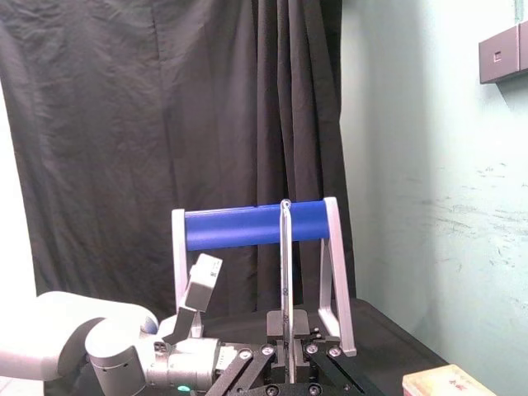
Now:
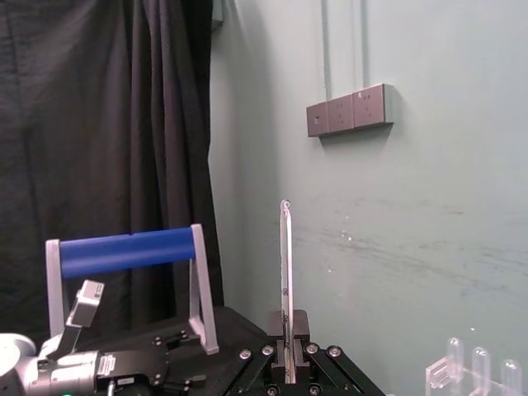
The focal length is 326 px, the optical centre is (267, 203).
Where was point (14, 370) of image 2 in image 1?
[133, 348]
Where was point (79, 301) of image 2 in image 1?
[192, 280]
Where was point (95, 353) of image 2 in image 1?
[214, 341]
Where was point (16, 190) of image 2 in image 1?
[159, 169]
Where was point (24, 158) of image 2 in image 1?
[164, 138]
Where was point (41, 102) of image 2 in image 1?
[178, 84]
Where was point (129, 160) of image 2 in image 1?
[255, 135]
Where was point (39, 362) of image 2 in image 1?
[155, 344]
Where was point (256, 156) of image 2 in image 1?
[398, 122]
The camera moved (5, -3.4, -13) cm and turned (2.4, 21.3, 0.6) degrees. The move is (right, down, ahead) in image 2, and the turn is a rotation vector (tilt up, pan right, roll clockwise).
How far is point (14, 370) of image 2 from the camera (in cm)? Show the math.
In image 1: (133, 348)
Lens distortion: small
Without the rotation = (133, 348) rotated by (-2.4, -21.3, -0.6) degrees = (-48, 411)
Shift in x = -48 − 14 = -62 px
Pixels from centre = -48 − 267 = -315 px
Depth = (focal length × move right − pixels from centre × move ahead) ÷ shift = (326 × 5 − (-315) × (-13)) ÷ (-62) = (1630 − 4095) ÷ (-62) = -2465 ÷ (-62) = 39.8 cm
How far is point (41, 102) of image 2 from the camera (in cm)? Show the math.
In image 1: (178, 84)
Lens distortion: small
Without the rotation = (178, 84) rotated by (-2.4, -21.3, -0.6) degrees = (27, 79)
Shift in y = 79 − 102 = -23 px
Pixels from centre = 79 − 203 = -124 px
Depth = (focal length × move down − pixels from centre × move ahead) ÷ shift = (326 × (-3.4) − (-124) × (-13)) ÷ (-23) = (-1108.4 − 1612) ÷ (-23) = -2720.4 ÷ (-23) = 118.3 cm
